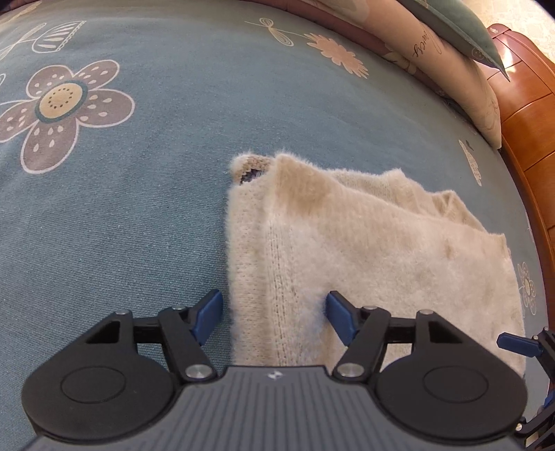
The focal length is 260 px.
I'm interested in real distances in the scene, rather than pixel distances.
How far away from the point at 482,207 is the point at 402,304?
398 mm

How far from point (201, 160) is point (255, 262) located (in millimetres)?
103

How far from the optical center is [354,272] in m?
0.175

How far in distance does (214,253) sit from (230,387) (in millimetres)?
123

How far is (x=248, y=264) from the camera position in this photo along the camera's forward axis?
0.146 meters

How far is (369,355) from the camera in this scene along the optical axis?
0.068 meters

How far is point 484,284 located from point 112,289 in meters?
0.374

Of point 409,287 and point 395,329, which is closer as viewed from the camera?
point 395,329

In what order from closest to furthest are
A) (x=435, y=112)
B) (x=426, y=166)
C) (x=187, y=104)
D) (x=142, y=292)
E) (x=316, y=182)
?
(x=142, y=292) < (x=316, y=182) < (x=187, y=104) < (x=426, y=166) < (x=435, y=112)

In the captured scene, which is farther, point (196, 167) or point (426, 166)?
point (426, 166)

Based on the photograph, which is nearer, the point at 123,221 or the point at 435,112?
the point at 123,221

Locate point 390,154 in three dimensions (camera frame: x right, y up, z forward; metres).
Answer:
(0.155, 0.106, 0.310)

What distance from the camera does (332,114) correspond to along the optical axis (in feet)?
0.952

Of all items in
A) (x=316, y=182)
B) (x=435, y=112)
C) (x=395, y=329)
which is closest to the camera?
(x=395, y=329)

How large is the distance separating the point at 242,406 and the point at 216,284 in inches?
4.66

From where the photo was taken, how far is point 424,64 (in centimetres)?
48.9

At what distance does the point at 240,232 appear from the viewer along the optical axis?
0.512 ft

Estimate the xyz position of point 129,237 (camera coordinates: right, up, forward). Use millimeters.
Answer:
(-97, -2, 154)

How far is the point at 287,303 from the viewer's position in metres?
0.129

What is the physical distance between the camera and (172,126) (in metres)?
0.200

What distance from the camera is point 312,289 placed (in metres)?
0.144

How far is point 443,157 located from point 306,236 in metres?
0.403

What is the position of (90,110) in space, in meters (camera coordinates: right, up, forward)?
(-0.172, 0.115, 0.174)
